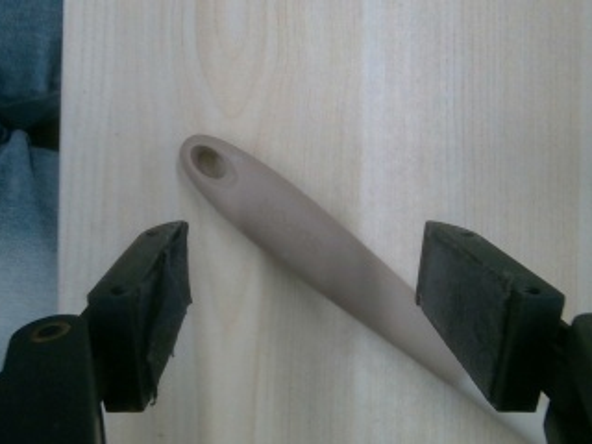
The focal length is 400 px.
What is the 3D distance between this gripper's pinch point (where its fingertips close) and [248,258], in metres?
0.044

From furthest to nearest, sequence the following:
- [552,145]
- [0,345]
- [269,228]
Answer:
[0,345] > [552,145] > [269,228]

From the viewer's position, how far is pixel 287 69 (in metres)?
0.150

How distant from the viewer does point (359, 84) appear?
0.501ft

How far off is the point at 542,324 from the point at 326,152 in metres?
0.100

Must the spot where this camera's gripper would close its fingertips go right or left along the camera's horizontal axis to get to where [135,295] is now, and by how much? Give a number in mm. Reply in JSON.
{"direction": "left", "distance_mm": 28}

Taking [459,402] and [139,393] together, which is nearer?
[139,393]

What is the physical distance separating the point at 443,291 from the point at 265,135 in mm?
89

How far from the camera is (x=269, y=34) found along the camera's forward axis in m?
0.149

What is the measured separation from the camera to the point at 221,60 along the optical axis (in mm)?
148

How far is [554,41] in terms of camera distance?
158 millimetres

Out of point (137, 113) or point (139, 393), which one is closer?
point (139, 393)

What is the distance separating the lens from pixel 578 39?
6.23 inches

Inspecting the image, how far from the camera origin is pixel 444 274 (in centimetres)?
8.7

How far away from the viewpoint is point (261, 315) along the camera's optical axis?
0.501 ft

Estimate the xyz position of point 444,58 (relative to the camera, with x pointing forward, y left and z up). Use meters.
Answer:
(0.155, -0.056, 0.062)

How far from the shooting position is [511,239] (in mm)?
159

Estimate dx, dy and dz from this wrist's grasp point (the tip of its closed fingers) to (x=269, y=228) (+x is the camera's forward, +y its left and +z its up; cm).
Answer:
(2.5, 1.0, 0.4)

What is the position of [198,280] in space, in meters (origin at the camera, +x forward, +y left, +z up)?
(0.151, 0.037, -0.022)

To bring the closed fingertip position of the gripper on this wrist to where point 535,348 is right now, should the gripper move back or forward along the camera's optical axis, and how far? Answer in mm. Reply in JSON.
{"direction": "back", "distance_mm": 44}

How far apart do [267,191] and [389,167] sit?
0.160ft

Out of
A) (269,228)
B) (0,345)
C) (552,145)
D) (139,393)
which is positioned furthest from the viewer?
(0,345)

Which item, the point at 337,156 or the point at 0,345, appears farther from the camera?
the point at 0,345

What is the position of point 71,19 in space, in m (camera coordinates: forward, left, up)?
(0.143, 0.084, 0.076)

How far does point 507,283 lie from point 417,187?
3.51 inches

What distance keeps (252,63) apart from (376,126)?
52 mm

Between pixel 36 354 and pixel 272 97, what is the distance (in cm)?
11.8
